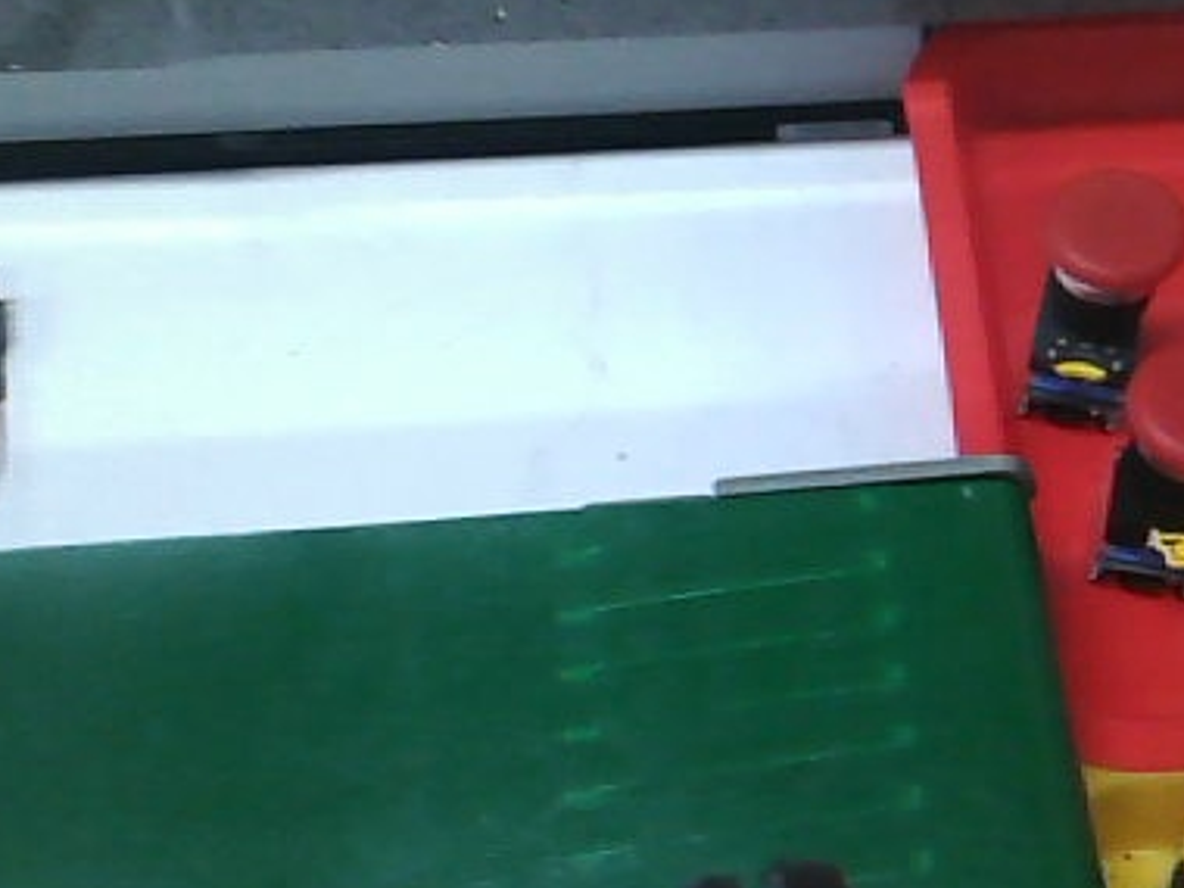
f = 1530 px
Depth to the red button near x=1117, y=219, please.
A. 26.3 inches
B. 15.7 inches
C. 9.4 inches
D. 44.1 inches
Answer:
B
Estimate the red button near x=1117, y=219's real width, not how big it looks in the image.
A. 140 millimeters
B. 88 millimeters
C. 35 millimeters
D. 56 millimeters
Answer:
C
